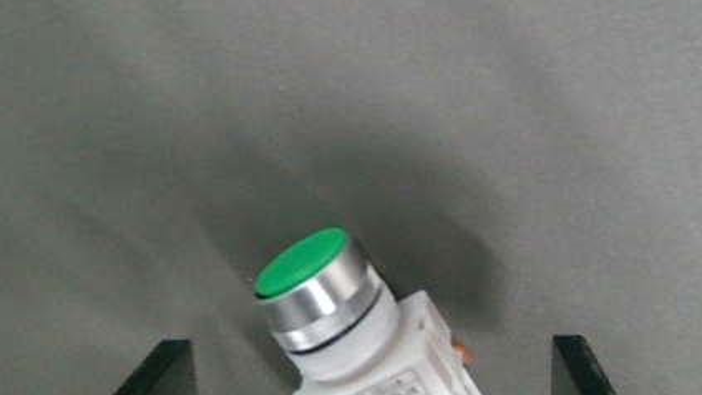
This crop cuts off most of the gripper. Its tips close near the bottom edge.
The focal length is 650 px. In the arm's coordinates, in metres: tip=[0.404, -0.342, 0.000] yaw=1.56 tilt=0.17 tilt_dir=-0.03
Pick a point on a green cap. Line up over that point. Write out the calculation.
Green cap: pixel (309, 256)
Where the gripper would land: (376, 382)
Offset right in the image ≈ -0.013 m
Offset up in the image ≈ 0.038 m
Image right, in the arm's axes = (cos(yaw), sin(yaw)) = (cos(1.56), sin(1.56)) = (0.011, 1.000)
Image up, in the arm's axes = (-sin(yaw), cos(yaw)) = (-1.000, 0.011)
Move = offset right × image right + offset up × image up = -0.013 × (0.011, 1.000) + 0.038 × (-1.000, 0.011) = (-0.038, -0.013) m
New position = tip + move = (0.404, -0.342) + (-0.038, -0.013) = (0.366, -0.355) m
Length of the move = √((-0.038)² + (-0.013)²) = 0.040 m
Lined up already (within 0.02 m)? 0.040 ≥ 0.02, so no
